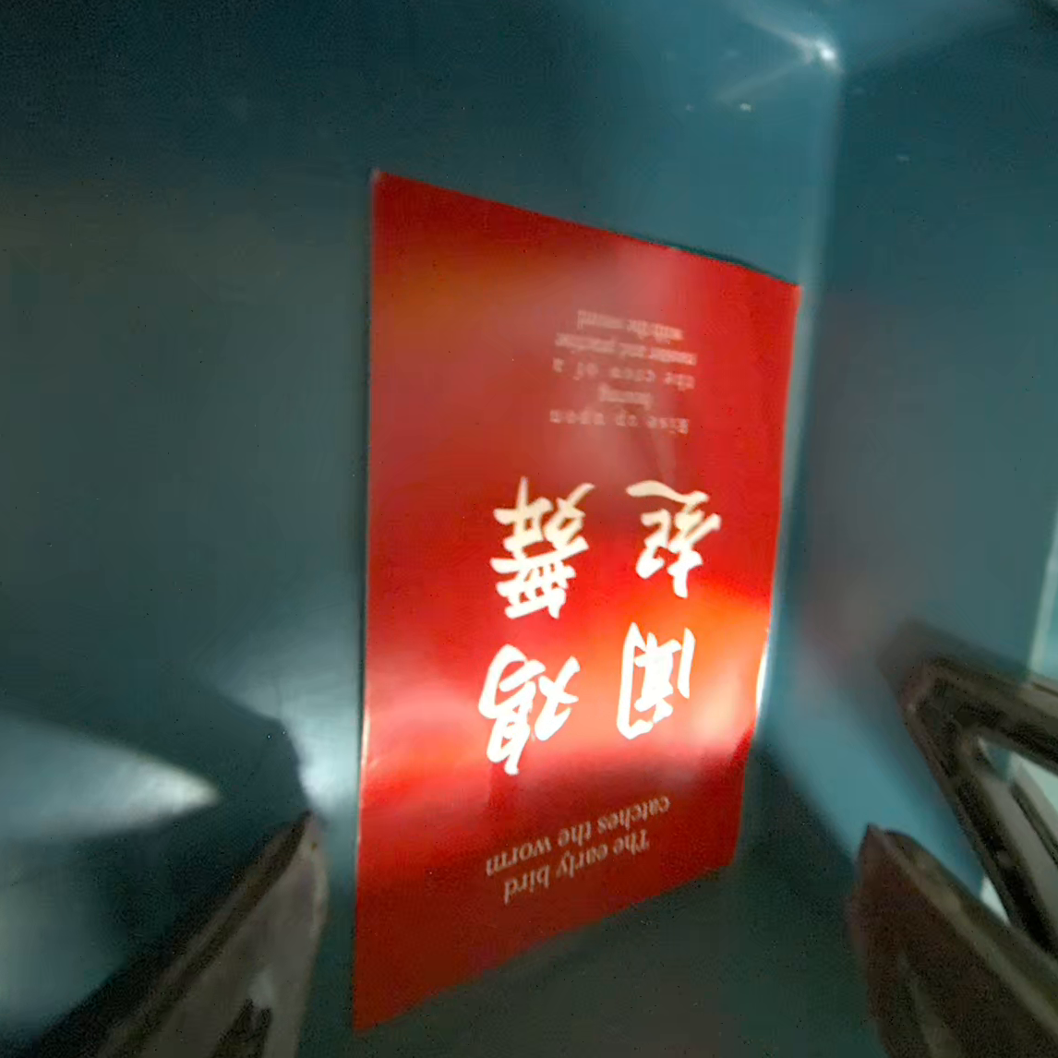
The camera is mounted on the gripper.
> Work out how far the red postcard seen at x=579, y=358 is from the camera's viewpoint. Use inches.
4.5
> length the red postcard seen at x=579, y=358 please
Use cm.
13.6
